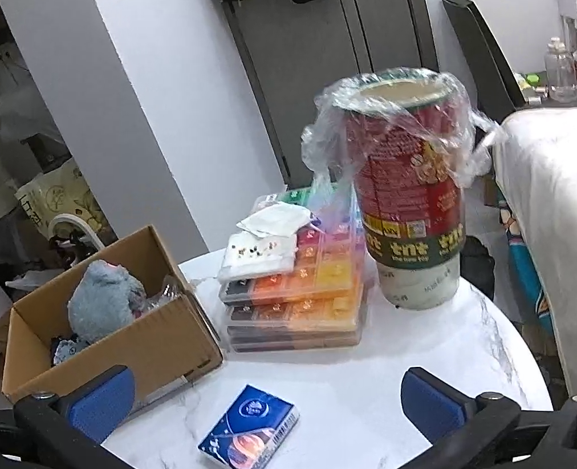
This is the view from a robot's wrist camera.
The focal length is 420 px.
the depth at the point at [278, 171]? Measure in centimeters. 198.9 centimeters.
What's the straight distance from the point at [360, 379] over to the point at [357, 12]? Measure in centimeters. 158.0 centimeters.
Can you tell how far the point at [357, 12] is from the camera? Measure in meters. 1.537 meters.
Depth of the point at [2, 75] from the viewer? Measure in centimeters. 222.5 centimeters.
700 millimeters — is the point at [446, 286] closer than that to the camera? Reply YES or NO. YES.
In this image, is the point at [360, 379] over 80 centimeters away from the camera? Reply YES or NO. NO.
